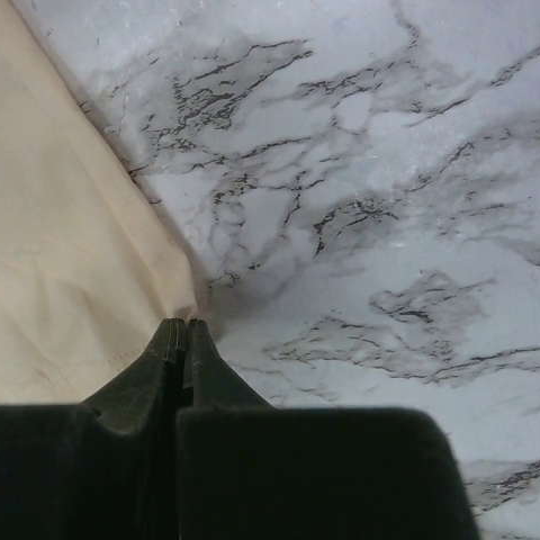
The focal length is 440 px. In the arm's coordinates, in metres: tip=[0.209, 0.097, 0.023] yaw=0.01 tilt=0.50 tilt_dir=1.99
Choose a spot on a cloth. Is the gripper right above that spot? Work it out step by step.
Cloth: pixel (14, 272)
Going straight down, the gripper lands at: (196, 314)
Gap right in the image ≈ -0.071 m
Gap up in the image ≈ 0.012 m
Image right, in the arm's axes = (cos(yaw), sin(yaw)) = (cos(0.01), sin(0.01)) = (1.000, 0.010)
Image up, in the arm's axes = (-sin(yaw), cos(yaw)) = (-0.010, 1.000)
Move = gap right * image right + gap up * image up = -0.071 * (1.000, 0.010) + 0.012 * (-0.010, 1.000) = (-0.071, 0.011) m
Target = tip + move = (0.209, 0.097) + (-0.071, 0.011) = (0.138, 0.108) m
Distance to move = sqrt((-0.071)^2 + 0.011^2) = 0.072 m
Lined up (within 0.02 m)? 0.072 >= 0.02, so no
